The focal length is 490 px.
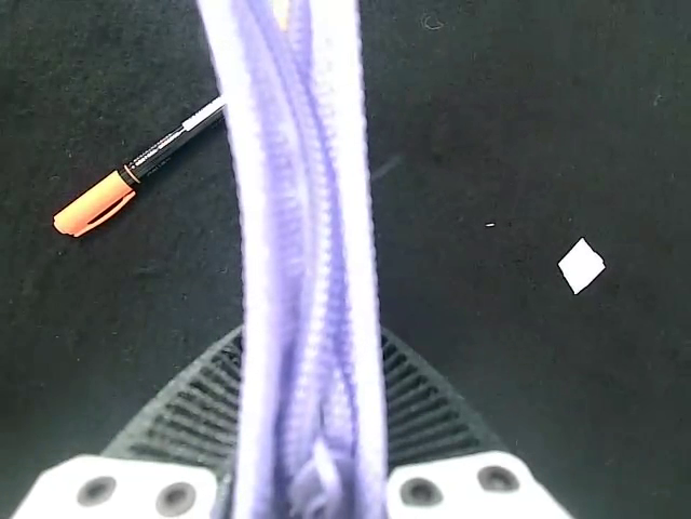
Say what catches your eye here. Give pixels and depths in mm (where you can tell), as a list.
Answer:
- small white scrap (582,267): 265 mm
- purple pouch (303,216)

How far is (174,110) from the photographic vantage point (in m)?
0.25

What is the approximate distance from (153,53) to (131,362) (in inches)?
6.14

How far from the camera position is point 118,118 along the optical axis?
24.6 centimetres

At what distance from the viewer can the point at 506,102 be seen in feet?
0.86

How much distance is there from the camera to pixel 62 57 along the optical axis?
9.65 inches

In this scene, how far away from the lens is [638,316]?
26.8 centimetres

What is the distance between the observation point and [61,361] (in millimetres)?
246

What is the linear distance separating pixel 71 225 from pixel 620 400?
0.983 ft

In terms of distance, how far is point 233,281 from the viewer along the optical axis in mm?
251

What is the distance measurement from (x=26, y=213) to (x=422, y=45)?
0.715ft

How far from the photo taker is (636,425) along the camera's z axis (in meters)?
0.27

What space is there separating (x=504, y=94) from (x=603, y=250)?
0.10 meters

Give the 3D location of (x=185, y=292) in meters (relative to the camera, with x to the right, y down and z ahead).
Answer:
(-0.078, 0.019, 0.249)

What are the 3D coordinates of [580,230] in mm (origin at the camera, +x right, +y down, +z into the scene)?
(130, -13, 265)
